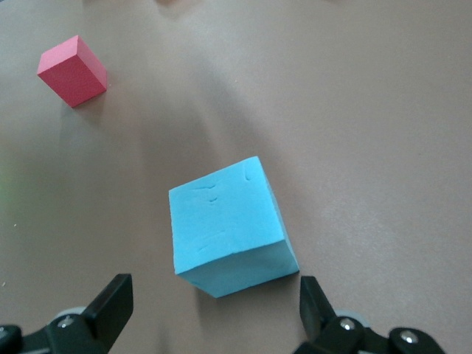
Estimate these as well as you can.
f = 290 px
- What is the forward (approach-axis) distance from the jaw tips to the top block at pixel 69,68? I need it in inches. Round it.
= 9
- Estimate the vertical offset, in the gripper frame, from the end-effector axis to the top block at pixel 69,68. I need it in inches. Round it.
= up: 7
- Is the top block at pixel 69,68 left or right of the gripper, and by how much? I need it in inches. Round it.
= left: 8
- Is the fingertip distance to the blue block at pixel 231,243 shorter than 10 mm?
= No.
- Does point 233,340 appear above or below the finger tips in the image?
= Below.
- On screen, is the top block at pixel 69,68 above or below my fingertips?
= Above.
